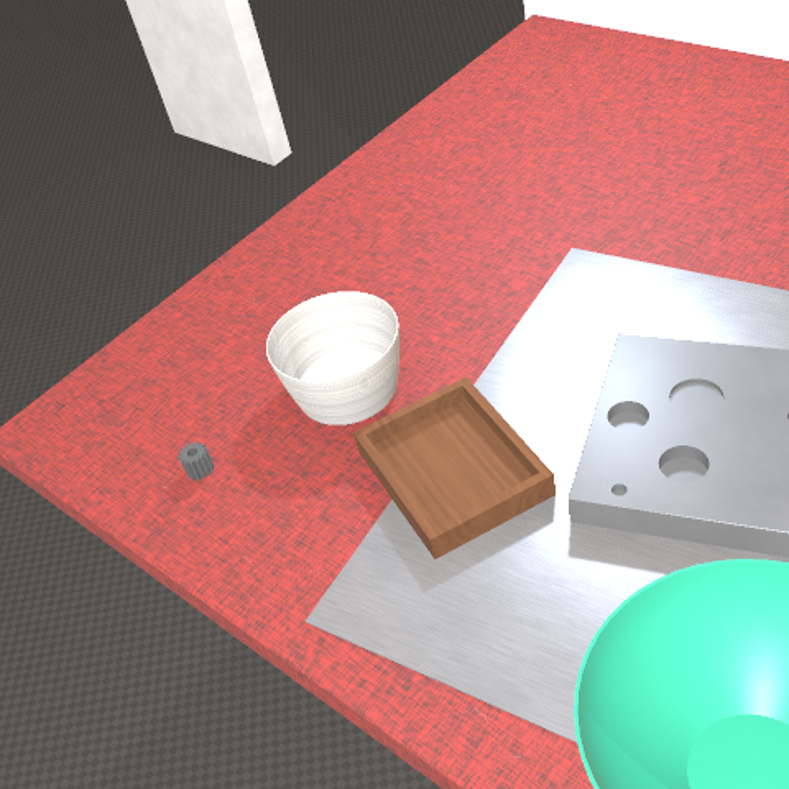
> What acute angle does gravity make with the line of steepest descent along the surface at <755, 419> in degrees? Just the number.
90
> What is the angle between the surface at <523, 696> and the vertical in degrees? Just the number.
90
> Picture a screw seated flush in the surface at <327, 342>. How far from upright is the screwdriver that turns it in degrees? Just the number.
77
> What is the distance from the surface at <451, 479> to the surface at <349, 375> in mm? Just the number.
108
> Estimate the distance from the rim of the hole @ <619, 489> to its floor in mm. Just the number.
6
